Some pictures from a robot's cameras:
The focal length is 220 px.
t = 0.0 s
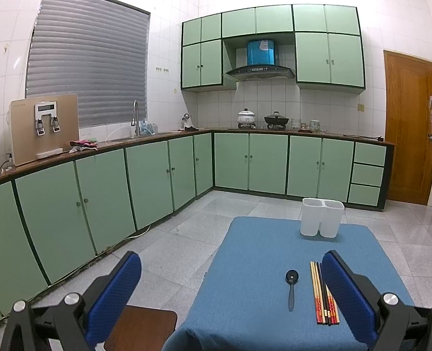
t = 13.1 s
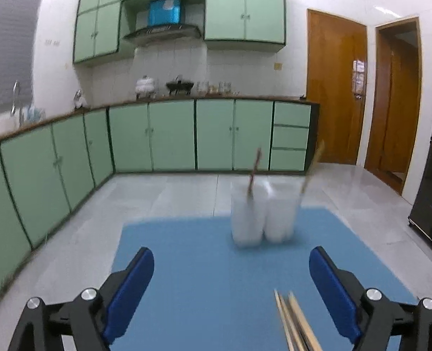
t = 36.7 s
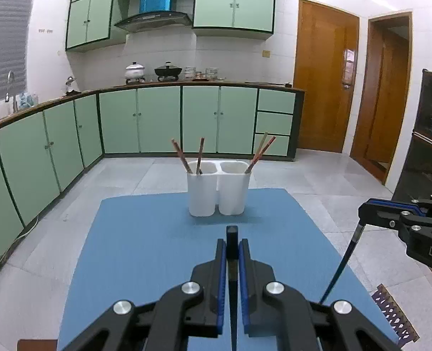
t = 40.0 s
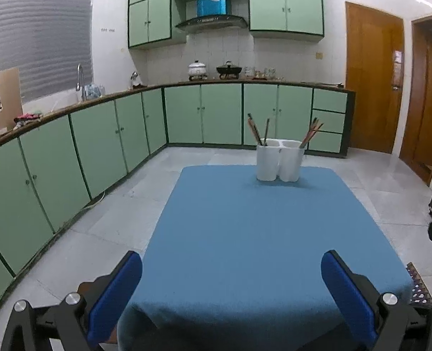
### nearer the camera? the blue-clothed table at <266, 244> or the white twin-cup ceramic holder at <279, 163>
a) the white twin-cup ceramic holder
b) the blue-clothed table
b) the blue-clothed table

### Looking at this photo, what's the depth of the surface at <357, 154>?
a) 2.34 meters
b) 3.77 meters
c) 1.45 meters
a) 2.34 meters

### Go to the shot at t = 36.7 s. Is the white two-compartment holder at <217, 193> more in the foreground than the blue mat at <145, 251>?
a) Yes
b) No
b) No

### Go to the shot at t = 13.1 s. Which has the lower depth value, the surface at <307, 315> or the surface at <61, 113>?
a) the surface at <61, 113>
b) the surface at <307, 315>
b) the surface at <307, 315>

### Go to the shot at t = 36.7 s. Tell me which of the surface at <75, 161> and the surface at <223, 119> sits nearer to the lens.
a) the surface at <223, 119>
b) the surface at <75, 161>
b) the surface at <75, 161>

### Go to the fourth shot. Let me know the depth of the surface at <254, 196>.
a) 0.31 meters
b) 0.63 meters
b) 0.63 meters

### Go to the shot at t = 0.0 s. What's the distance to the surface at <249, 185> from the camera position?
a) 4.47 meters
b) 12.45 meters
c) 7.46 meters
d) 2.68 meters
d) 2.68 meters

